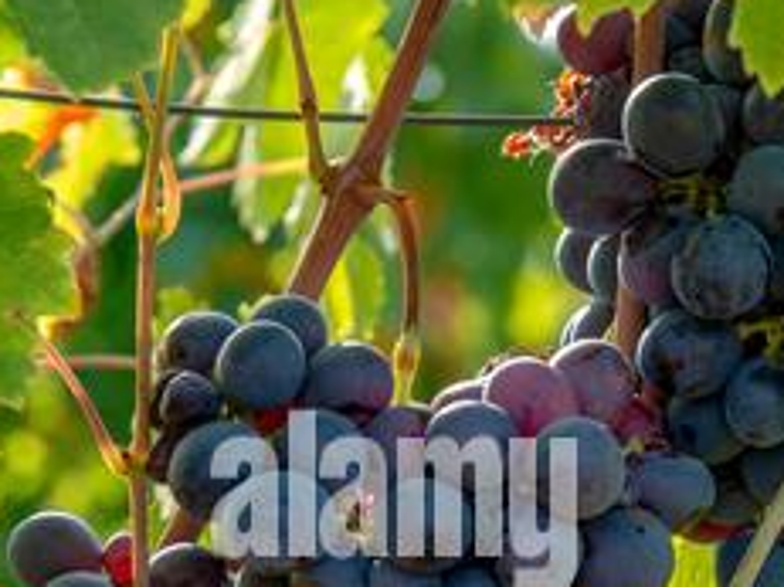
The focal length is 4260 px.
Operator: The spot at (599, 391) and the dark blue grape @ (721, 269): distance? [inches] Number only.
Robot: 1.4
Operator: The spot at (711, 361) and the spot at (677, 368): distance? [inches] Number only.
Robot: 0.3
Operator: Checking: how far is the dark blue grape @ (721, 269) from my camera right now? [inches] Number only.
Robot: 33.3
